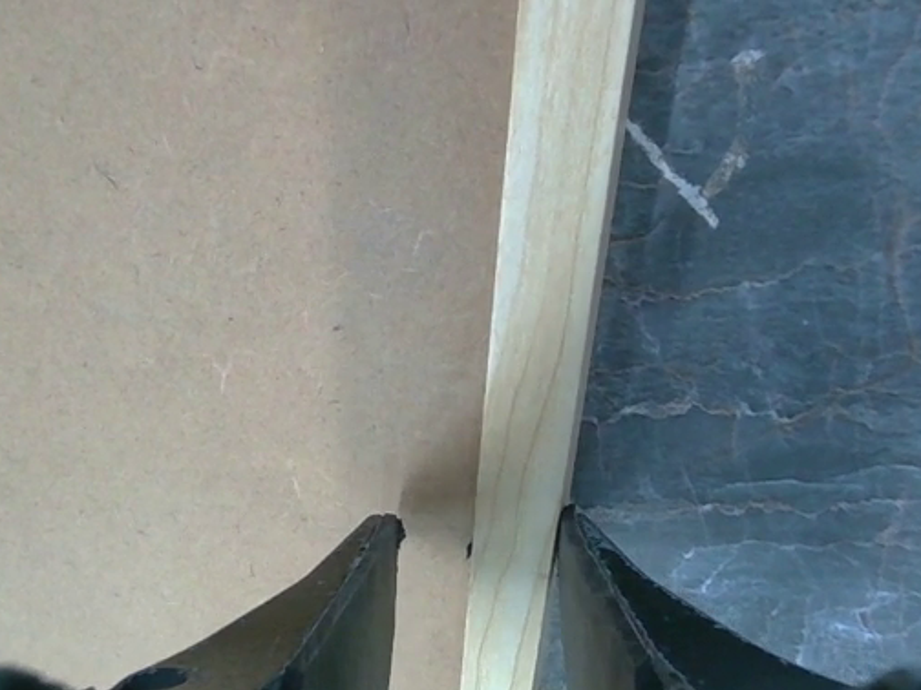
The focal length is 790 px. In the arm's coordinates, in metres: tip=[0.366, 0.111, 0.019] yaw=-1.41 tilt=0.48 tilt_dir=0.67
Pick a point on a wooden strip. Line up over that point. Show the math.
Wooden strip: at (543, 154)
Spot straight below the gripper: (475, 529)
Gap right in the image ≈ 0.010 m
Gap up in the image ≈ 0.067 m
Image right, in the arm's axes = (cos(yaw), sin(yaw)) = (cos(-1.41), sin(-1.41)) = (0.160, -0.987)
Image up, in the arm's axes = (-sin(yaw), cos(yaw)) = (0.987, 0.160)
Move = gap right * image right + gap up * image up = 0.010 * (0.160, -0.987) + 0.067 * (0.987, 0.160) = (0.068, 0.001) m
Target = tip + move = (0.366, 0.111) + (0.068, 0.001) = (0.434, 0.112) m
Length of the move = sqrt(0.068^2 + 0.001^2) = 0.068 m
Already lined up (within 0.02 m)? 0.068 >= 0.02, so no
